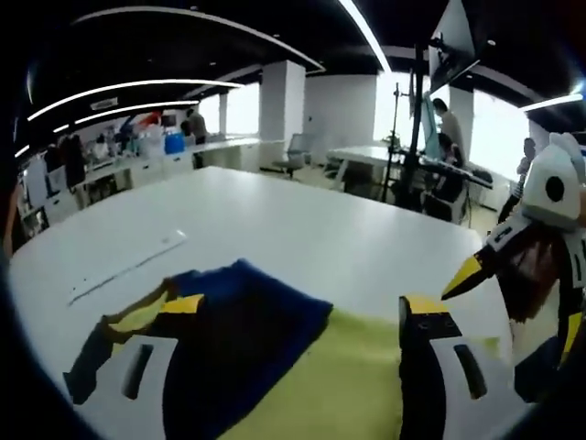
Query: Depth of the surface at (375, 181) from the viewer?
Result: Roughly 2.51 meters.
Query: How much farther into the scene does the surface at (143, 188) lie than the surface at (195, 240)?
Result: I'd say 0.29 meters.
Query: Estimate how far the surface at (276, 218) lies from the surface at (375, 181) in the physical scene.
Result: Straight line: 2.40 meters.
